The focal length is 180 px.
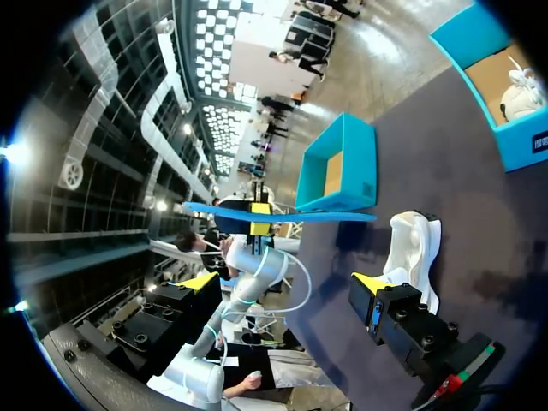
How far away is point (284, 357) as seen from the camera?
2.751ft

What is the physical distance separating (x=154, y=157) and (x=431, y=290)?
660.4cm

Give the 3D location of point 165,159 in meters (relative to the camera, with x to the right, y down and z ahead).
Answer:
(-4.010, -1.693, 4.870)

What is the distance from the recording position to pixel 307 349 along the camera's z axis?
631 mm

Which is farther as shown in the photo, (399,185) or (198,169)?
(198,169)

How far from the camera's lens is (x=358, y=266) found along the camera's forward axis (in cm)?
52.2

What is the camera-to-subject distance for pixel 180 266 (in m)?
6.117

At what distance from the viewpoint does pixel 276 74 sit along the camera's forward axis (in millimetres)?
4537

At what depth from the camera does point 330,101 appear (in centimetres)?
308.6

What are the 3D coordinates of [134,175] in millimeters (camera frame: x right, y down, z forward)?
(-4462, -1014, 3823)

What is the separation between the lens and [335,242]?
0.689 m

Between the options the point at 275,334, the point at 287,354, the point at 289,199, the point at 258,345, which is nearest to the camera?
the point at 287,354

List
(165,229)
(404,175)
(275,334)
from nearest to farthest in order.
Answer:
1. (404,175)
2. (275,334)
3. (165,229)

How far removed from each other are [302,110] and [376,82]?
11.986 feet

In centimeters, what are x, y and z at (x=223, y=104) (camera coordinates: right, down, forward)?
(-251.5, -421.5, 599.8)

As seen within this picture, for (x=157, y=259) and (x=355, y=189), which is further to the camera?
(x=157, y=259)

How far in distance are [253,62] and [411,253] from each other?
20.350 ft

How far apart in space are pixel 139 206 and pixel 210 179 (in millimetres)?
3326

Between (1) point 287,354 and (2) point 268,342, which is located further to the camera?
(2) point 268,342

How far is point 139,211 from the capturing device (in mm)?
4431

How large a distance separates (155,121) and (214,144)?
3.223 meters

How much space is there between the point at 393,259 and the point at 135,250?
6642 millimetres

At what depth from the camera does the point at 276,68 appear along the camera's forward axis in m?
4.308
